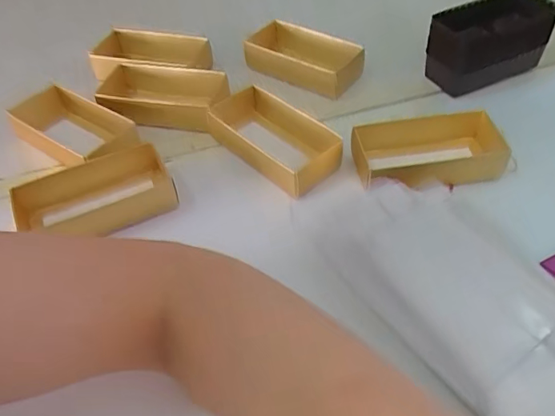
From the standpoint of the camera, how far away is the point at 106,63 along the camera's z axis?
0.513m

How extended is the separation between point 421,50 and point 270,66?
0.498 feet

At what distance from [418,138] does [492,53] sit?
0.379 ft

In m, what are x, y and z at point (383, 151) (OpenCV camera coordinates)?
(0.092, -0.049, 0.433)

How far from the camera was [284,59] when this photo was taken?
0.493 m

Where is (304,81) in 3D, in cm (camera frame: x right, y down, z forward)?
(2.9, -13.4, 52.4)

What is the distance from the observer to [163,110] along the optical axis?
1.465ft

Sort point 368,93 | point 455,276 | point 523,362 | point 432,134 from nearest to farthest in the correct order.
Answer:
point 523,362, point 455,276, point 432,134, point 368,93

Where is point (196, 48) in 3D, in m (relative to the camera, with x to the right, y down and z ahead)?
(-0.087, -0.172, 0.535)

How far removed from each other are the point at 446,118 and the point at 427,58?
0.329ft

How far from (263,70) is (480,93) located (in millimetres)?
220

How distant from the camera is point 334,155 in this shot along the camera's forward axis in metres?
0.406

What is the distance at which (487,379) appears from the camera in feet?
0.873

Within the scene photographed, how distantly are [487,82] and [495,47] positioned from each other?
35 mm

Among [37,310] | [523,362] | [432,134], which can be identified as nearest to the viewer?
[37,310]

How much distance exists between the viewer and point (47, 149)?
0.432 m

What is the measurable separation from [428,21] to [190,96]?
0.778 feet

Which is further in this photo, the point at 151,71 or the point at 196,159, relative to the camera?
the point at 151,71

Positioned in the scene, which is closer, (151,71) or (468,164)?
(468,164)

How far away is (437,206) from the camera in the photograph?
13.70 inches

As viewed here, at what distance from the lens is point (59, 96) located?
481 millimetres

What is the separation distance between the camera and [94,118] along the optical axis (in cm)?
47.0

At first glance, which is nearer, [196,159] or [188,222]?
[188,222]
